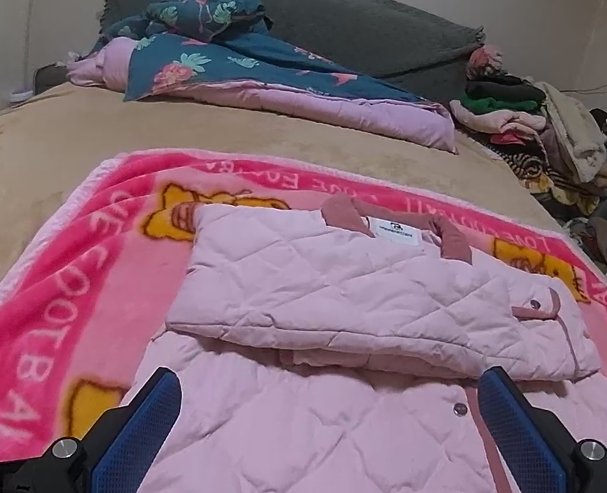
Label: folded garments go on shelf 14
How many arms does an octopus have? An octopus has eight arms.
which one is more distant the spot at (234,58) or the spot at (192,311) The spot at (234,58) is further.
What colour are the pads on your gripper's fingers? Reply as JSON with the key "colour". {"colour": "blue"}
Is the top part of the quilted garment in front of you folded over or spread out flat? Folded over
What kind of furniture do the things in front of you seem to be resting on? A bed
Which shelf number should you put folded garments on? Folded garments should go on shelf 14.
